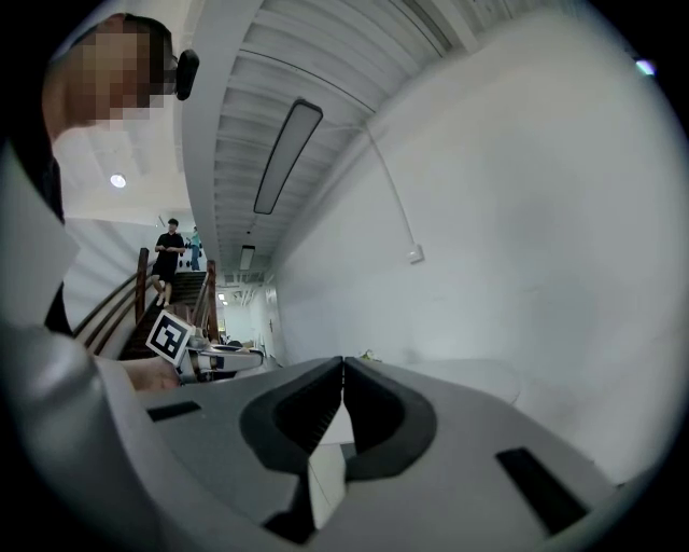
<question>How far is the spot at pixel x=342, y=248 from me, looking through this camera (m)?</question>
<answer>It's roughly 1.374 m from the lens.</answer>
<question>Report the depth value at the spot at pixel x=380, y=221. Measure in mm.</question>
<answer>Looks like 1046 mm.</answer>
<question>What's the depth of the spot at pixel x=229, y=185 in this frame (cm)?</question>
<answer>143.0 cm, roughly.</answer>
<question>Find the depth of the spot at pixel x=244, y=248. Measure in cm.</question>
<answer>Roughly 221.8 cm from the viewpoint.</answer>
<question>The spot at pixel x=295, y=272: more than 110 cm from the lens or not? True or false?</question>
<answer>True</answer>
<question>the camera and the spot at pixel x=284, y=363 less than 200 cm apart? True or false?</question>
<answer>False</answer>
